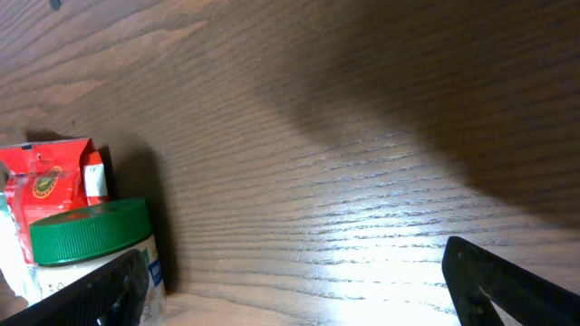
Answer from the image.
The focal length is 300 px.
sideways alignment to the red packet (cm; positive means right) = -18.2
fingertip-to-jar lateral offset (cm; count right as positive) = -11.7
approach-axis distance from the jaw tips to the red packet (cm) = 12.8
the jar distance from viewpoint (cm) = 16.7
